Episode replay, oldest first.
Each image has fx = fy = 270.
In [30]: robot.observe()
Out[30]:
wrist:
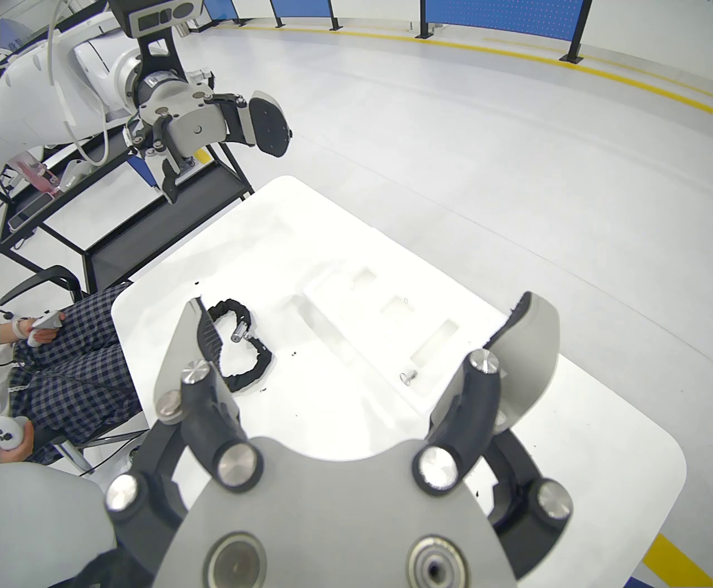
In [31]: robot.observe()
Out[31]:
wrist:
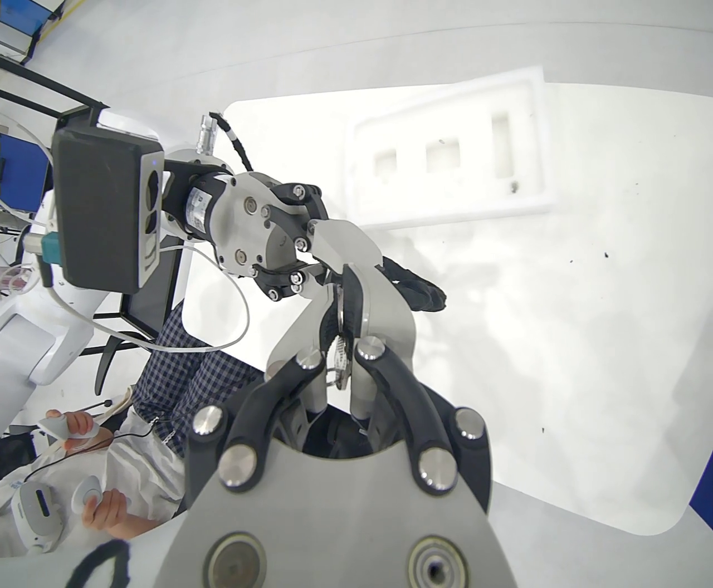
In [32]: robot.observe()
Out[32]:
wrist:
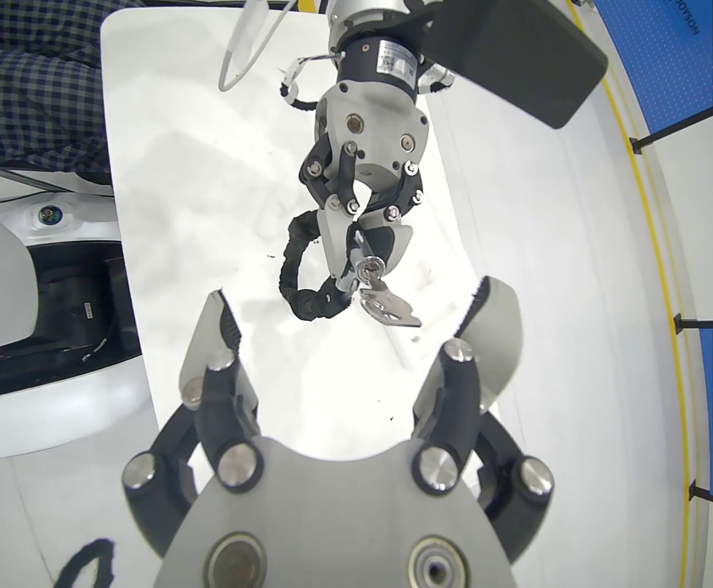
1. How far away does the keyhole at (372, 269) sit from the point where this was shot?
17.2 cm
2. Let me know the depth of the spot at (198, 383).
8.2 cm
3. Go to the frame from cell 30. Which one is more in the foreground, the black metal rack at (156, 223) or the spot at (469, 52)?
the black metal rack at (156, 223)
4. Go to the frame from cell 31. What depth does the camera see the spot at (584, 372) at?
34.8 cm
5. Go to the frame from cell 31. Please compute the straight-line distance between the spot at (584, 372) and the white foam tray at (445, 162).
36.6 cm
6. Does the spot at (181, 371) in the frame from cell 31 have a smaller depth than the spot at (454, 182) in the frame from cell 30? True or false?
true
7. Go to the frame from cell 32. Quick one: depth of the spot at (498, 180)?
141.7 cm
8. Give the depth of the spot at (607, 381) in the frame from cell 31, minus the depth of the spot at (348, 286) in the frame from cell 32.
15.3 cm
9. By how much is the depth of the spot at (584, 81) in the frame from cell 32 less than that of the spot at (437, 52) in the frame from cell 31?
91.8 cm
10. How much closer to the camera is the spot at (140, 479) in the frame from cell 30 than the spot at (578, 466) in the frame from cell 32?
135.0 cm
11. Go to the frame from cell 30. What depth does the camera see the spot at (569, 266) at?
107.6 cm
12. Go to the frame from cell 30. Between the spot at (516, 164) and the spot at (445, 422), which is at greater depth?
the spot at (516, 164)
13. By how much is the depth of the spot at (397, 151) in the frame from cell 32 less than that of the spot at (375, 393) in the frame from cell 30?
25.8 cm
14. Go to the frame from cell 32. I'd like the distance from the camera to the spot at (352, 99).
16.2 cm
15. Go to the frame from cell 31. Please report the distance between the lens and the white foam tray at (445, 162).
40.7 cm
